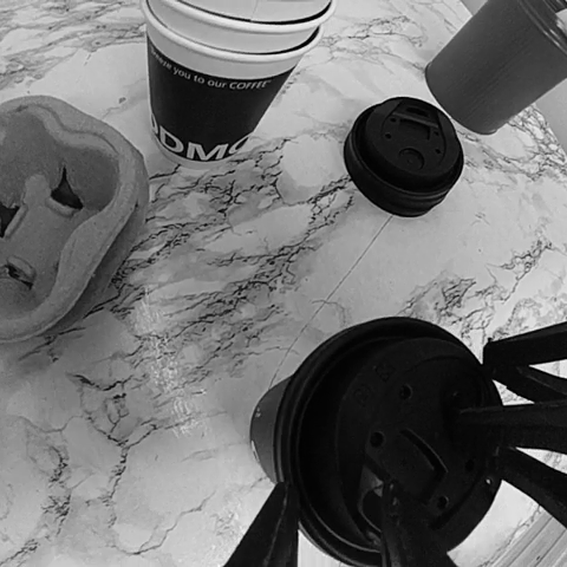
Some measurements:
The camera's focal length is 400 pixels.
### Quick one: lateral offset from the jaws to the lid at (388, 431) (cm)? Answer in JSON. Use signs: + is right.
{"right_cm": 1.4}

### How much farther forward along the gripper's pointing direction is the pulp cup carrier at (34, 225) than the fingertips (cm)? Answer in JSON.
{"value_cm": 9.9}

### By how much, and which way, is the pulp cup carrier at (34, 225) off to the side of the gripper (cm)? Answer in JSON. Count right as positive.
{"right_cm": -15.5}

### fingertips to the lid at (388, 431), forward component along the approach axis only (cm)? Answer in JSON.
{"value_cm": 2.1}

